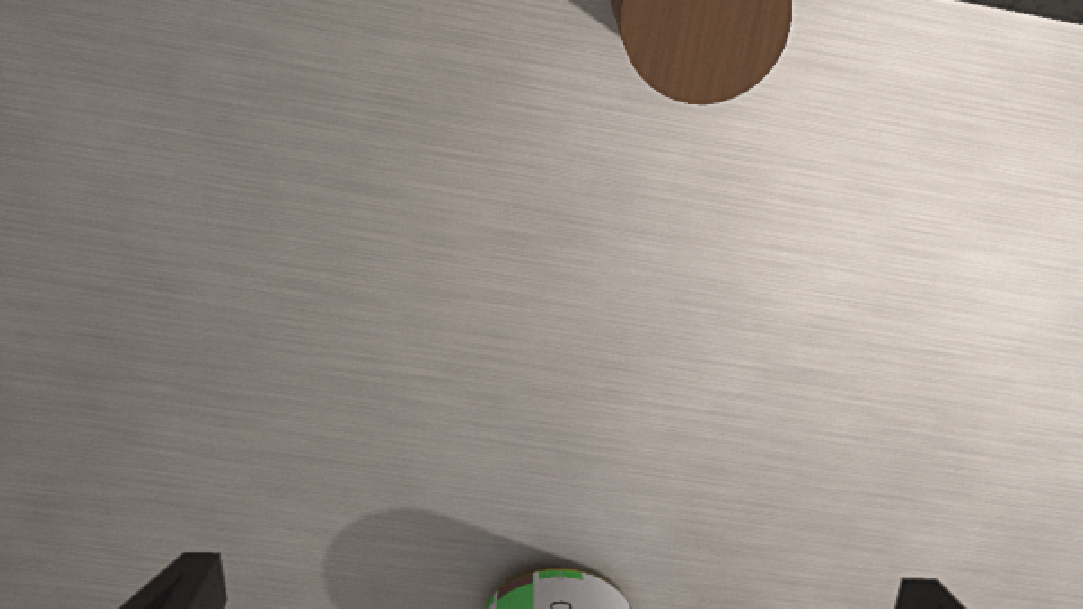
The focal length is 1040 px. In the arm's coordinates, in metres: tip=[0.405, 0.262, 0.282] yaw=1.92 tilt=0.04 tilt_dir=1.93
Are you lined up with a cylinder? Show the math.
Cylinder: pixel (699, 8)
Where the gripper would land: (547, 65)
Offset right in the picture: about 0.040 m
Offset up in the picture: about 0.028 m
Picture right, in the arm's axes = (cos(yaw), sin(yaw)) = (cos(1.92), sin(1.92)) = (-0.342, 0.940)
Picture up, in the arm's axes = (-sin(yaw), cos(yaw)) = (-0.940, -0.342)
Move = offset right * picture right + offset up * picture up = 0.040 * (-0.342, 0.940) + 0.028 * (-0.940, -0.342) = (-0.040, 0.028) m
New position = tip + move = (0.405, 0.262) + (-0.040, 0.028) = (0.365, 0.290) m
Length of the move = sqrt((-0.040)^2 + 0.028^2) = 0.049 m
Lined up (within 0.02 m)? 0.049 >= 0.02, so no
